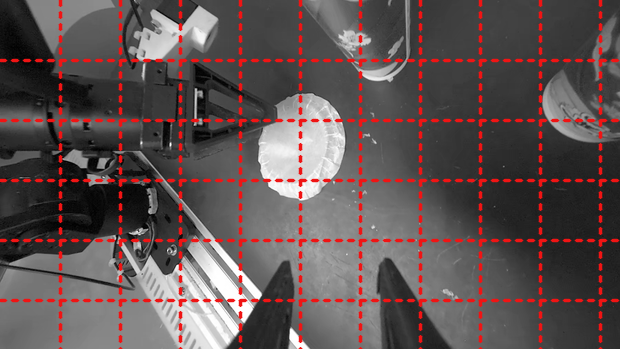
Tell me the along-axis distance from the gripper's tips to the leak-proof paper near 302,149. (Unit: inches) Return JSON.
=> {"result_in": 6.9}
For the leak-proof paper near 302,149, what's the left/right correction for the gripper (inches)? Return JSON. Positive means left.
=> {"left_in": 1.4}
